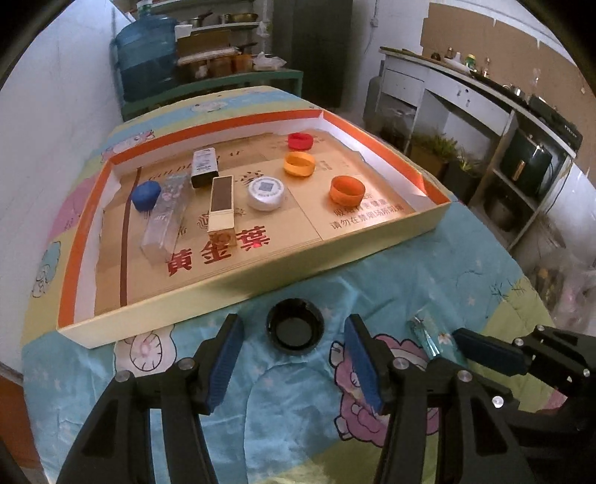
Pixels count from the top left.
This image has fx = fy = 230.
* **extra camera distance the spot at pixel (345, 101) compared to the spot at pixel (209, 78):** 119.9 cm
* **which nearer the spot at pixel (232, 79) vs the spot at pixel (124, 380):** the spot at pixel (124, 380)
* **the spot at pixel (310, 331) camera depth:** 12.0 cm
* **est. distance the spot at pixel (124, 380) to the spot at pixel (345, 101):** 254.6 cm
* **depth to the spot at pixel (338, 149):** 24.7 cm
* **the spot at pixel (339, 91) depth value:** 176.7 cm
